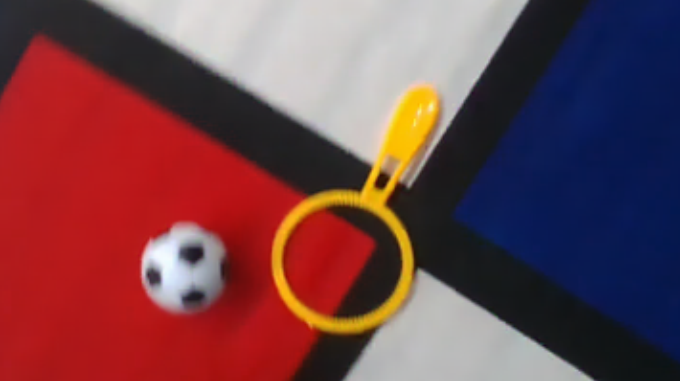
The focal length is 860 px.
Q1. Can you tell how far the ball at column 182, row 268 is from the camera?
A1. About 340 millimetres.

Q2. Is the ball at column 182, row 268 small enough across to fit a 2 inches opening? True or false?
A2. True.

